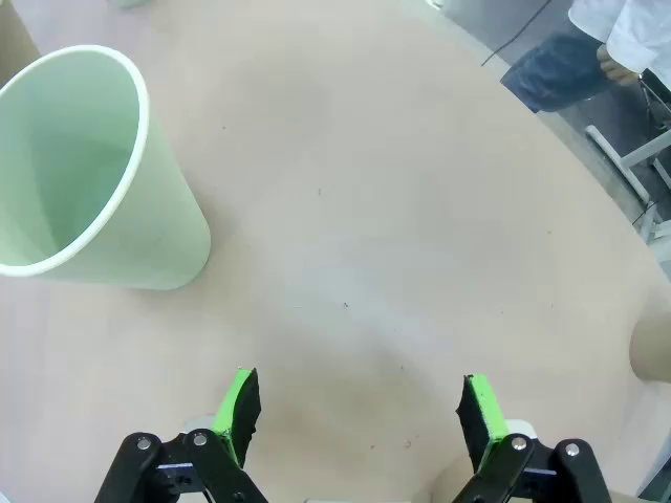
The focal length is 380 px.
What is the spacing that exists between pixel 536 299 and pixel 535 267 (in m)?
0.026

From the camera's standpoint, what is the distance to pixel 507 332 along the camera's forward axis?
0.272 m

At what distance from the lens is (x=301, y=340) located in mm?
253

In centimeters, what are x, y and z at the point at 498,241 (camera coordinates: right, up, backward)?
(13.0, 1.8, -28.3)

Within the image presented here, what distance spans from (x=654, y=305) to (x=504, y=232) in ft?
0.712

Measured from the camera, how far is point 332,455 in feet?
0.796

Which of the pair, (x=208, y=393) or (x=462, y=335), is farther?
(x=462, y=335)

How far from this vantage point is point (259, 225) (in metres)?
0.262

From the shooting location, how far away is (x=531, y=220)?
29.0 centimetres

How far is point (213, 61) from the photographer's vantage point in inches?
10.97

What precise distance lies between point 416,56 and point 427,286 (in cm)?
21.0

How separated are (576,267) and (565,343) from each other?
0.068m

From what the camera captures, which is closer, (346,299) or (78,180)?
(78,180)

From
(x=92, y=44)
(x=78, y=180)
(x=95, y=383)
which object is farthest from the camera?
(x=92, y=44)

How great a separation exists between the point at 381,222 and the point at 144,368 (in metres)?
0.202

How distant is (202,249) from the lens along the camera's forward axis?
0.229 metres

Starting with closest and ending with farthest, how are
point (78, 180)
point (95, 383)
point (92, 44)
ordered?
point (78, 180) → point (95, 383) → point (92, 44)

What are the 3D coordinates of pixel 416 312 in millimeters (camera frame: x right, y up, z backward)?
(58, -35, -266)

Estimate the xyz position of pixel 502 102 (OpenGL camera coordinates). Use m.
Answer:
(0.156, 0.152, -0.306)

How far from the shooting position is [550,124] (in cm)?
137.4

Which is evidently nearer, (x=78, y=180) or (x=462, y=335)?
(x=78, y=180)

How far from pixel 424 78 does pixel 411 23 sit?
0.071 meters

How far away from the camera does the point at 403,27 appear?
30.8cm
